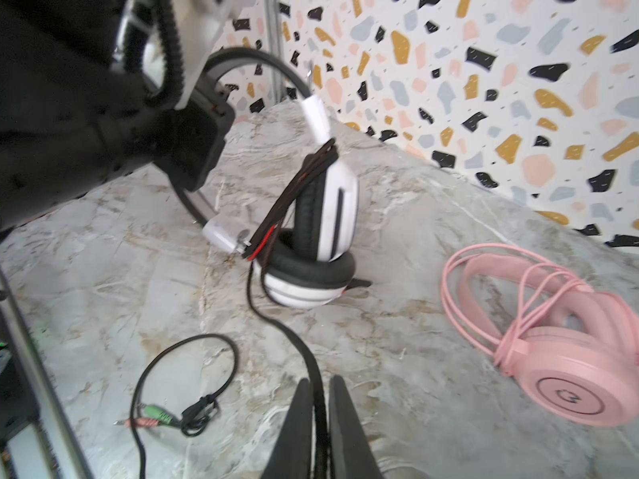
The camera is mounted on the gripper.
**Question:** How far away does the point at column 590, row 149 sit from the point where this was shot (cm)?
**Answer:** Approximately 45.0cm

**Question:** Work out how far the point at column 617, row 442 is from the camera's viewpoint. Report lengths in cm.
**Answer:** Approximately 29.6cm

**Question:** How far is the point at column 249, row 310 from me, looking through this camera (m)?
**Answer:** Approximately 0.386m

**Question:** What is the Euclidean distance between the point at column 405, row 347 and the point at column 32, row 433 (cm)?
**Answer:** Approximately 43.4cm

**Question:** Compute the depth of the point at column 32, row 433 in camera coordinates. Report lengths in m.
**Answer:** Approximately 0.295m

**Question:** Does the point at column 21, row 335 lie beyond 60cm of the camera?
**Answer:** No

